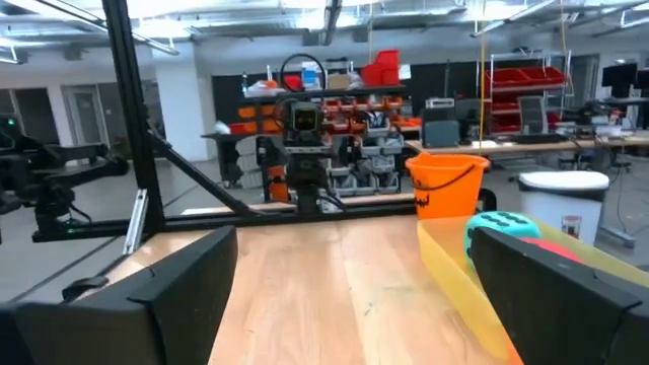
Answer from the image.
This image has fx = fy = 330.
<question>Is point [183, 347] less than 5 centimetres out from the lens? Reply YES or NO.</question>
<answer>NO</answer>
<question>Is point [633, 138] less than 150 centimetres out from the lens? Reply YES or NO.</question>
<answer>NO</answer>
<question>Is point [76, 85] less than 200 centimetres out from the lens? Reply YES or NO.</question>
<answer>NO</answer>
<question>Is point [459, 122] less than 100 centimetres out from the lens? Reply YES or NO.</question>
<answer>NO</answer>
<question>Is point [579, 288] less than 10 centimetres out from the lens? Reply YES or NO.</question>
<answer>YES</answer>
